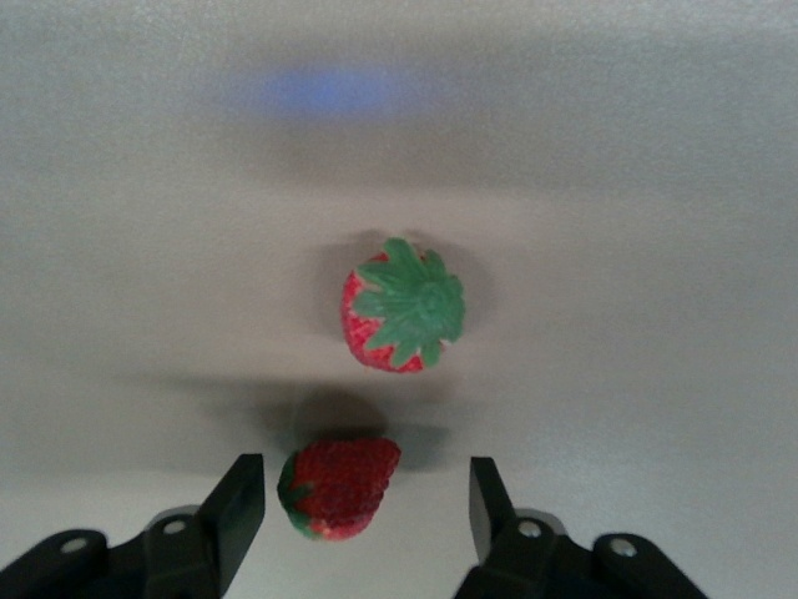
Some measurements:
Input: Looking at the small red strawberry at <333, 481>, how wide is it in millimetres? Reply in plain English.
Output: It's about 33 mm across.
